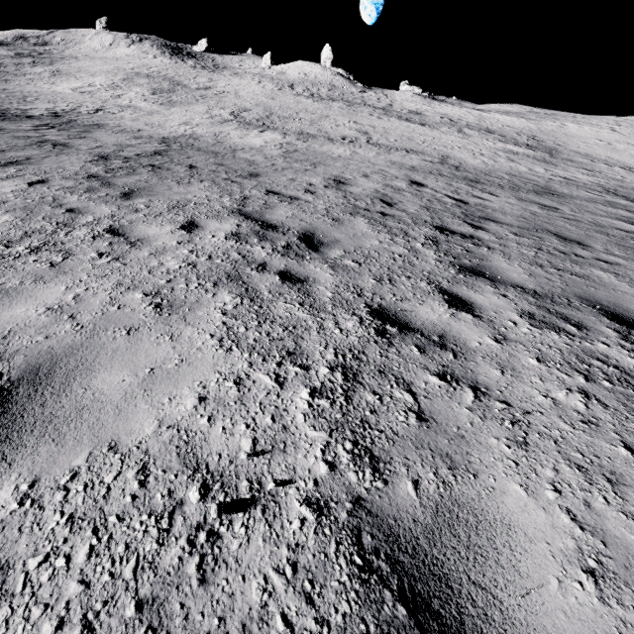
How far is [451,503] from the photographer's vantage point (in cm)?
167

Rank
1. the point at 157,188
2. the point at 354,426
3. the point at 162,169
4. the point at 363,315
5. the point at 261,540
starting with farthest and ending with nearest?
the point at 162,169, the point at 157,188, the point at 363,315, the point at 354,426, the point at 261,540

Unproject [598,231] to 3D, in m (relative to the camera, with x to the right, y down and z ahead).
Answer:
(7.00, -2.13, 7.88)

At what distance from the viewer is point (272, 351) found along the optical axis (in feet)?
8.57

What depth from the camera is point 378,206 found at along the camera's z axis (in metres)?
7.63

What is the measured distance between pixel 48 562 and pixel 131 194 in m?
6.64

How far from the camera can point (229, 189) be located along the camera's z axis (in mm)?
7590

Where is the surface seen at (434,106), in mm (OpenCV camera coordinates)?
(14836, -26604, 40062)

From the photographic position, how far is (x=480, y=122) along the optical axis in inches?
1236

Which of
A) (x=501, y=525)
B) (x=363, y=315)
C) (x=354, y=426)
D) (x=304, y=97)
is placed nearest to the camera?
(x=501, y=525)

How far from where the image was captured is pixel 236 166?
10.5 meters

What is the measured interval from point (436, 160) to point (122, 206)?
15713 millimetres

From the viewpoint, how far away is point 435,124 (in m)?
27.9

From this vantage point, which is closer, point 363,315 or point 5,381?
point 5,381

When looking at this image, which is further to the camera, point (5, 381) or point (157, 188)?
point (157, 188)

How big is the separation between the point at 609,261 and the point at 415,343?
5367 millimetres

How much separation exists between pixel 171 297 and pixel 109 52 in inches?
2957

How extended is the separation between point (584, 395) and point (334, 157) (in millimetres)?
14844

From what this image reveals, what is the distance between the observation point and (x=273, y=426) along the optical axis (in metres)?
1.99

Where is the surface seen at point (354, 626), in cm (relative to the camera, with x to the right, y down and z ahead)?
(15, 122, 125)

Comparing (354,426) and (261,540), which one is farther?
(354,426)

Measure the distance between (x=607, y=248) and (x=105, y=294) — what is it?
8819 millimetres

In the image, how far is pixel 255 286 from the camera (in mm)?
3535
